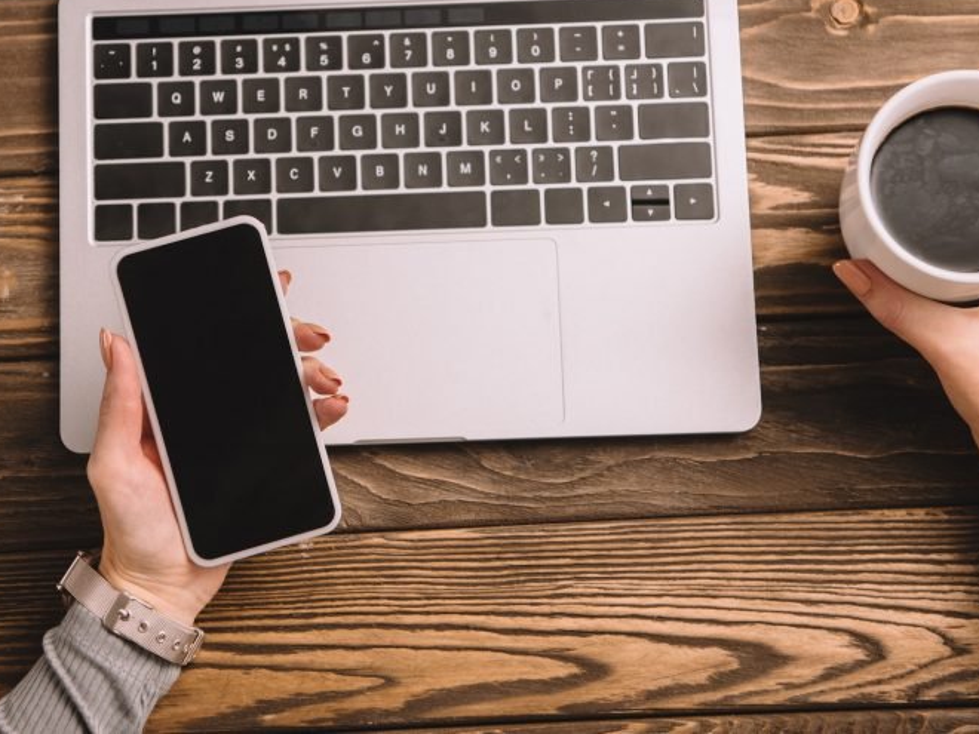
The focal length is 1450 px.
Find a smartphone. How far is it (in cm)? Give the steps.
Location: (227, 393)
Edge pixels: (187, 232), (266, 547)
Span in pixels = √((266 - 187)² + (547 - 232)²) = 325 px
Real span ≈ 13.6 cm
Distance = focal length · real span / span in pixels = 1450 · 13.6 / 325 = 60.7 cm
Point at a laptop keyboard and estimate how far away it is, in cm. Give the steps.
Location: (402, 119)
Edge pixels: (92, 128), (708, 110)
Span in pixels = √((708 - 92)² + (128 - 110)²) = 616 px
Real span ≈ 27.4 cm
Distance = focal length · real span / span in pixels = 1450 · 27.4 / 616 = 64.5 cm
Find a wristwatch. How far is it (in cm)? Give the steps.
Location: (129, 614)
Edge pixels: (63, 573), (193, 656)
Span in pixels = √((193 - 63)² + (656 - 573)²) = 154 px
Real span ≈ 6.5 cm
Distance = focal length · real span / span in pixels = 1450 · 6.5 / 154 = 61.2 cm
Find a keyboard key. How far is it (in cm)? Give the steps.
Location: (381, 212)
Edge pixels: (279, 217), (484, 209)
Span in pixels = √((484 - 279)² + (217 - 209)²) = 205 px
Real span ≈ 9.0 cm
Distance = focal length · real span / span in pixels = 1450 · 9.0 / 205 = 63.7 cm
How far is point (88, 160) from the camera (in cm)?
65.0
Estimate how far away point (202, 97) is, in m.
0.65
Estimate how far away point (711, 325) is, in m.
0.63
